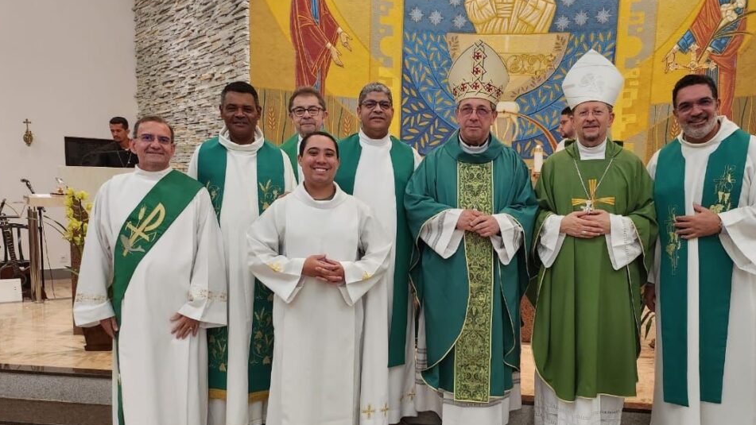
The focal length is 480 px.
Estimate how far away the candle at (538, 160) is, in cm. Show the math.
Opposite edges: (539, 144), (536, 173)
Physical size: about 34.8 cm
Size in pixels = sqrt((539 - 536)^2 + (173 - 144)^2) = 29 px
Distance from the camera = focal length * physical size / size in pixels = 480 * 34.8 / 29 = 576.0 cm
